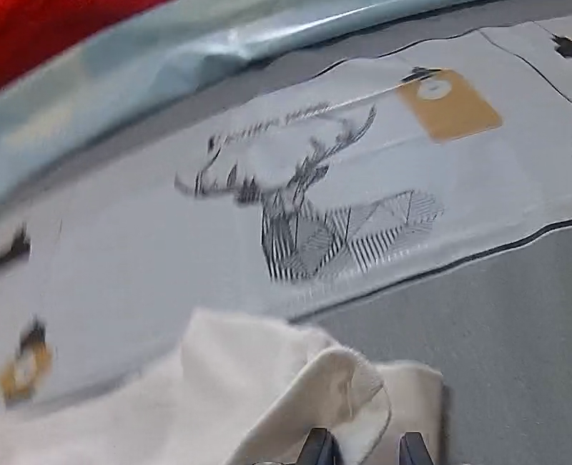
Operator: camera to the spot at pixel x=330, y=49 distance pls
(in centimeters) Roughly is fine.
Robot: Its depth is about 62 cm.
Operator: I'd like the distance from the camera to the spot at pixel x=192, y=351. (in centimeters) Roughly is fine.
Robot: It's about 31 cm away.
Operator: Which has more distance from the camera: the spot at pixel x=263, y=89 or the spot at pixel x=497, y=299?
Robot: The spot at pixel x=263, y=89 is further.
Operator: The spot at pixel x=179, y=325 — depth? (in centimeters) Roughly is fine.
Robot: Approximately 35 cm.
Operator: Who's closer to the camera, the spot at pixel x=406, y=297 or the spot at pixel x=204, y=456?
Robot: It looks like the spot at pixel x=204, y=456 is nearer.
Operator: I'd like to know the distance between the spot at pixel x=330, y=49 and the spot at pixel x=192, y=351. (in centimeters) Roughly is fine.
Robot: It comes to 44 cm.
